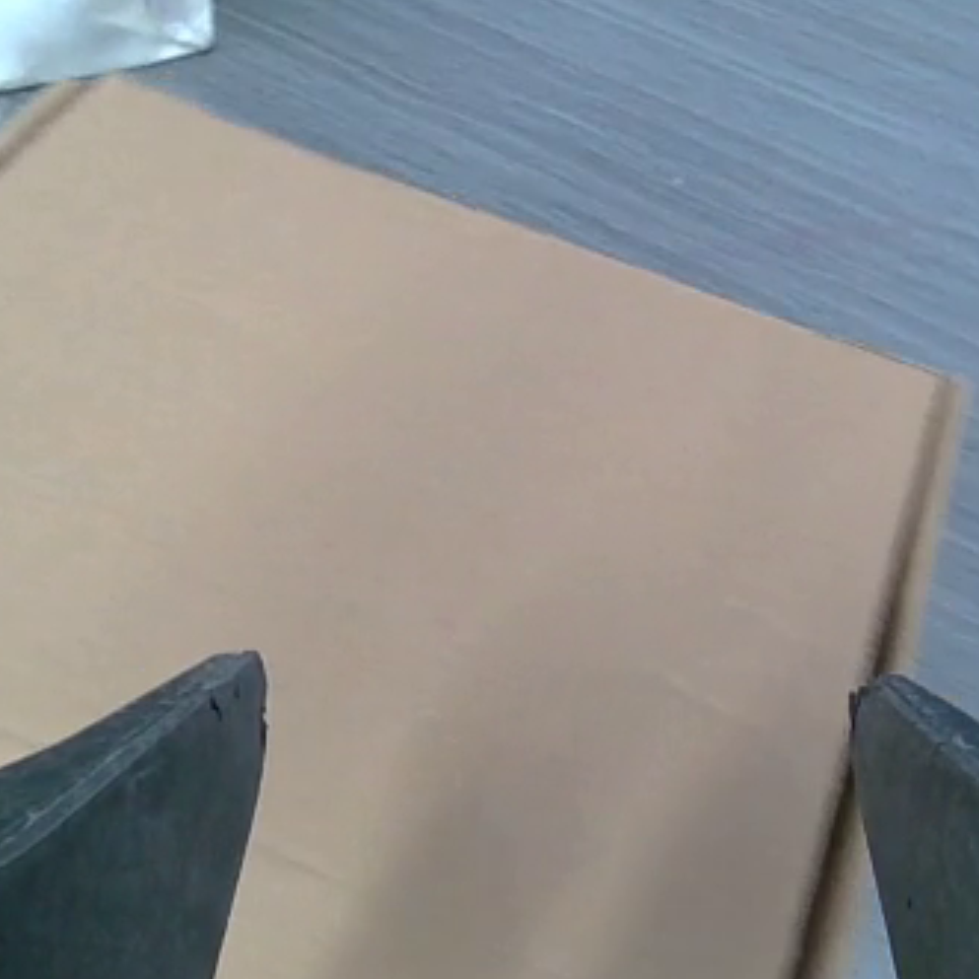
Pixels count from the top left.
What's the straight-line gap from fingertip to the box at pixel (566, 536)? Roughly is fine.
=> About 4 in.
